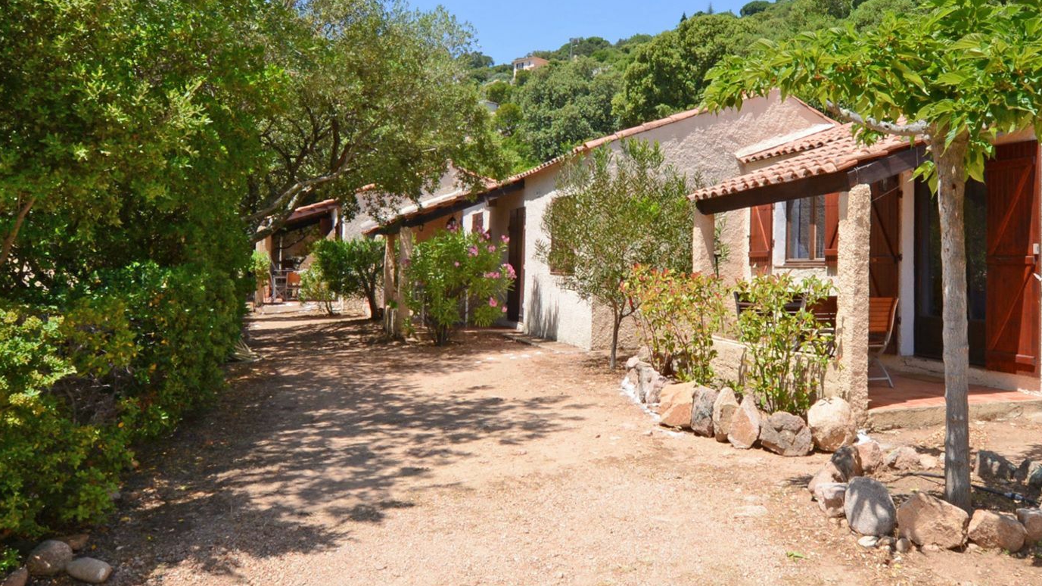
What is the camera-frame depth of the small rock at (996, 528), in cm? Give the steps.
Opposite edges: (967, 525), (1026, 538)
Actual size across the view: about 34.4 cm
Size in pixels = sqrt((1026 - 967)^2 + (538 - 525)^2) = 60 px
Focal length: about 850 px
Depth = focal length * actual size / size in pixels = 850 * 34.4 / 60 = 487.3 cm
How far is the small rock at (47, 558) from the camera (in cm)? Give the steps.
Opposite edges: (28, 558), (73, 558)
Actual size across the view: about 25.1 cm
Size in pixels = 73 - 28 = 45 px
Depth = focal length * actual size / size in pixels = 850 * 25.1 / 45 = 474.1 cm
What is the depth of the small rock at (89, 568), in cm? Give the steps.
Opposite edges: (66, 566), (111, 575)
Actual size across the view: about 25.1 cm
Size in pixels = sqrt((111 - 66)^2 + (575 - 566)^2) = 46 px
Depth = focal length * actual size / size in pixels = 850 * 25.1 / 46 = 463.8 cm
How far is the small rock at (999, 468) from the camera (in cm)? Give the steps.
Opposite edges: (975, 468), (1018, 468)
Actual size across the view: about 29.7 cm
Size in pixels = 1018 - 975 = 43 px
Depth = focal length * actual size / size in pixels = 850 * 29.7 / 43 = 587.1 cm
